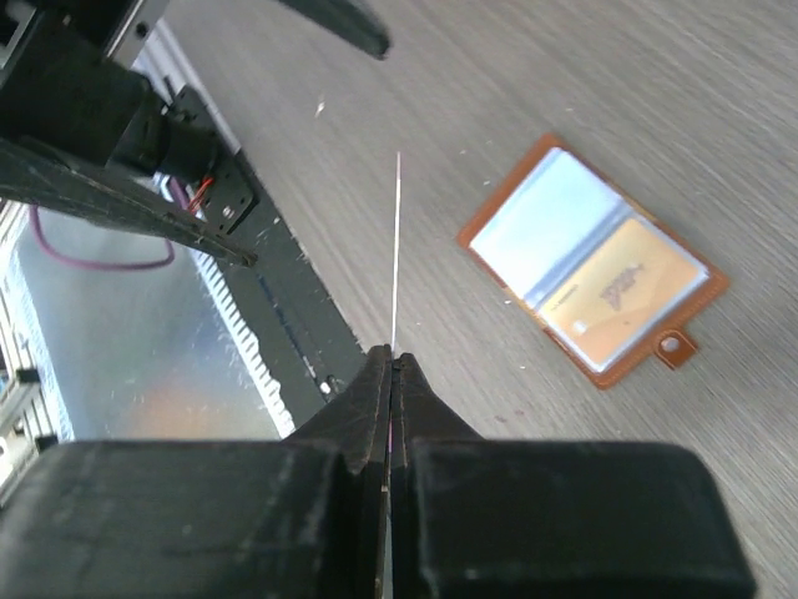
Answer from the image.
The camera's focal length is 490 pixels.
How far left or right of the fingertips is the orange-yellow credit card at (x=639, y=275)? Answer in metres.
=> From here, 0.156 metres right.
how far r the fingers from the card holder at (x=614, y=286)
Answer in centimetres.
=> It's 22.4 centimetres.
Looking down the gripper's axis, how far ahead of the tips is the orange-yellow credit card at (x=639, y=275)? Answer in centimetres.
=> 13.1 centimetres.
